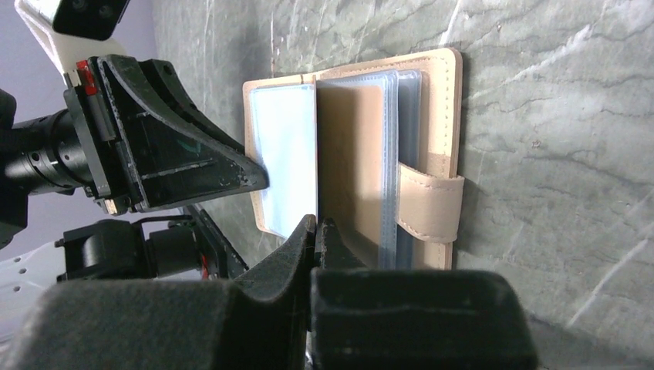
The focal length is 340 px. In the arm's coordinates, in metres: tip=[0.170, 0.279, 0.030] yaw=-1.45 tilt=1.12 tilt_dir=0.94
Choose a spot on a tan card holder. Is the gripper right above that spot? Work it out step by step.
Tan card holder: pixel (355, 148)
Spot straight below the gripper: (361, 216)
Offset right in the picture ≈ 0.012 m
Offset up in the picture ≈ 0.034 m
Picture right, in the arm's axes = (cos(yaw), sin(yaw)) = (cos(-1.45), sin(-1.45)) = (0.121, -0.993)
Picture up, in the arm's axes = (-sin(yaw), cos(yaw)) = (0.993, 0.121)
Move = offset right × picture right + offset up × picture up = 0.012 × (0.121, -0.993) + 0.034 × (0.993, 0.121) = (0.035, -0.008) m
Goal = tip + move = (0.170, 0.279) + (0.035, -0.008) = (0.205, 0.271) m
Length of the move = √(0.035² + (-0.008)²) = 0.036 m
Lined up (within 0.02 m)? 0.036 ≥ 0.02, so no
